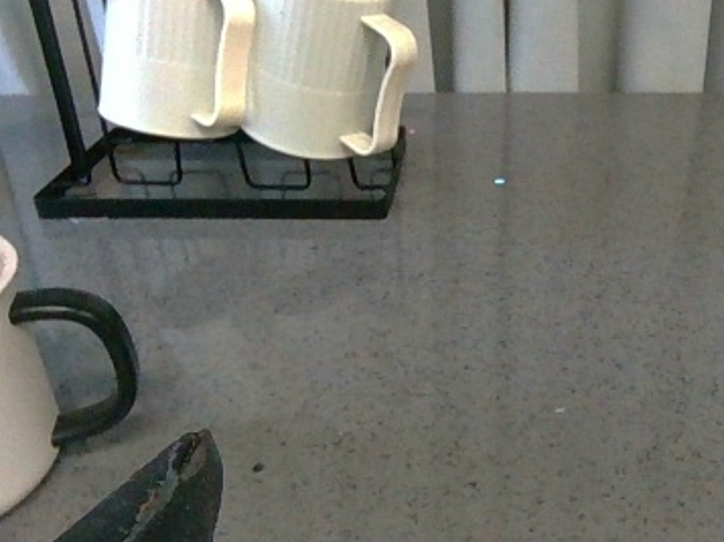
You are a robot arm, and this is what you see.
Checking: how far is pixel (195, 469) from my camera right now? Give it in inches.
approximately 3.7 inches
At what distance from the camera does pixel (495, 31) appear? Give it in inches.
approximately 27.4 inches
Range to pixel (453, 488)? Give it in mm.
approximately 308 millimeters
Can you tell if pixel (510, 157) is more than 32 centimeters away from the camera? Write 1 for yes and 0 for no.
1
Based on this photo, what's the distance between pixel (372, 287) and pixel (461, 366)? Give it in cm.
approximately 8.5 centimeters
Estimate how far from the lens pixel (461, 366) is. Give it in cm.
approximately 37.4 centimeters
